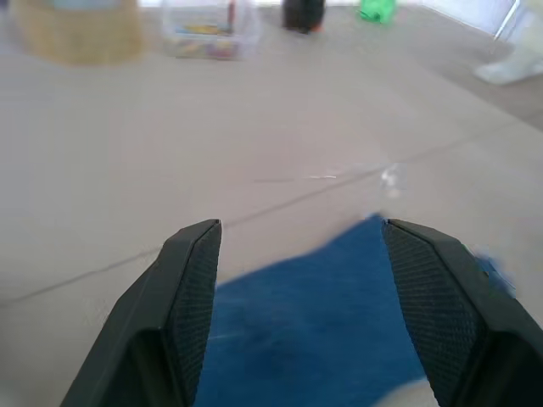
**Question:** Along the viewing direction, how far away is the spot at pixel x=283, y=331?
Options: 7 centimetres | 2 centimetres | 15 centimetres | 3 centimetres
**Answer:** 15 centimetres

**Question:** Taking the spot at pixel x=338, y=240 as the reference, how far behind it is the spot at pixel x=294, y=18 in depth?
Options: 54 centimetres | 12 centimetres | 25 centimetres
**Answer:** 25 centimetres

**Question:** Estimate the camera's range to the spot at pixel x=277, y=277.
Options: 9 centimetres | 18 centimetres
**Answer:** 18 centimetres

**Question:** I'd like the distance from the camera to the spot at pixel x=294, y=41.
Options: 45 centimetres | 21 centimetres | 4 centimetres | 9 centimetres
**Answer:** 45 centimetres

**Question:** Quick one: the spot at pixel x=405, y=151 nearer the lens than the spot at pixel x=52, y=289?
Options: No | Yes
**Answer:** No

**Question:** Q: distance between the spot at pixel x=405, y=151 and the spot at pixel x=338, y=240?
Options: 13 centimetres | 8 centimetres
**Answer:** 13 centimetres

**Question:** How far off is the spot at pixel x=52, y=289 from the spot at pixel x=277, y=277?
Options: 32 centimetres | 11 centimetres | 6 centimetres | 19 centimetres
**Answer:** 11 centimetres

